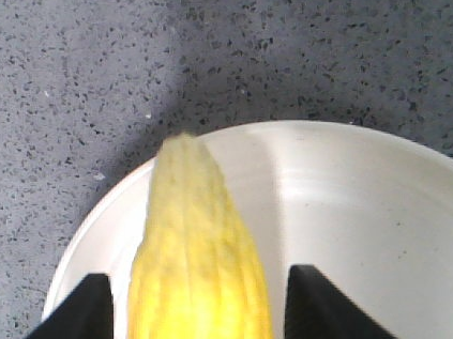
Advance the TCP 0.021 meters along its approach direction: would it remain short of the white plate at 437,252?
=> Yes.
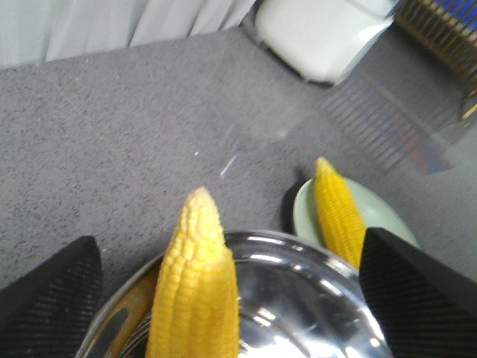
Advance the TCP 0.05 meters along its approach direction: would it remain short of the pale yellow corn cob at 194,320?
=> No.
